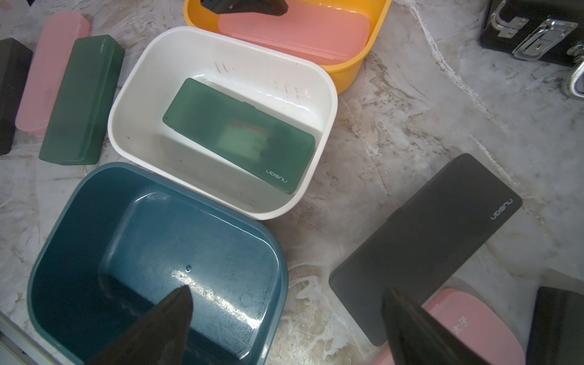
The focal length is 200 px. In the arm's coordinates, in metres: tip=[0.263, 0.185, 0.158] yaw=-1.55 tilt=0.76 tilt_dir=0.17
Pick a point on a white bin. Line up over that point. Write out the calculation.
White bin: pixel (272, 80)
Where the gripper would land: (306, 267)
Gap right in the picture ≈ -0.037 m
Gap up in the picture ≈ 0.209 m
Picture right, in the arm's axes = (cos(yaw), sin(yaw)) = (cos(-1.55), sin(-1.55)) = (0.021, -1.000)
Picture up, in the arm's axes = (-sin(yaw), cos(yaw)) = (1.000, 0.021)
Move = gap right · picture right + gap up · picture up = -0.037 · (0.021, -1.000) + 0.209 · (1.000, 0.021) = (0.208, 0.041) m
Goal = tip + move = (0.263, 0.185) + (0.208, 0.041) = (0.471, 0.226) m
Length of the move = √(0.208² + 0.041²) = 0.212 m
Lined up already (within 0.02 m)? 0.212 ≥ 0.02, so no
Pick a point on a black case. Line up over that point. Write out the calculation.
Black case: pixel (432, 233)
Where the gripper would land: (306, 267)
Gap right in the picture ≈ 0.128 m
Gap up in the picture ≈ 0.034 m
Picture right, in the arm's axes = (cos(yaw), sin(yaw)) = (cos(-1.55), sin(-1.55)) = (0.021, -1.000)
Picture up, in the arm's axes = (-sin(yaw), cos(yaw)) = (1.000, 0.021)
Move = gap right · picture right + gap up · picture up = 0.128 · (0.021, -1.000) + 0.034 · (1.000, 0.021) = (0.037, -0.127) m
Goal = tip + move = (0.263, 0.185) + (0.037, -0.127) = (0.300, 0.058) m
Length of the move = √(0.037² + (-0.127)²) = 0.132 m
Lined up already (within 0.02 m)? 0.132 ≥ 0.02, so no
